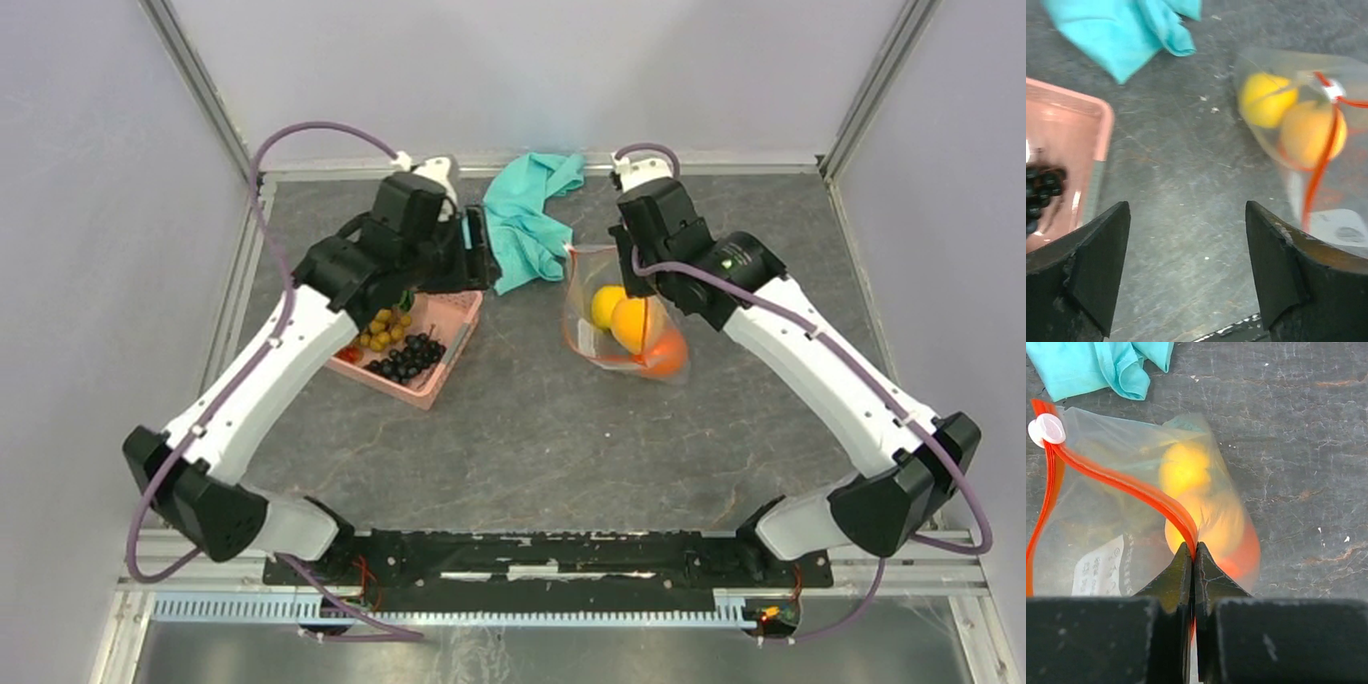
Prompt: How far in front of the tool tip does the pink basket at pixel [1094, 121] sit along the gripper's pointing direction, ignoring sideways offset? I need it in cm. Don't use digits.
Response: Twenty-one centimetres

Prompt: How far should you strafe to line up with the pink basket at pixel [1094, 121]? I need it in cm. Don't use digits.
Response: Thirteen centimetres to the left

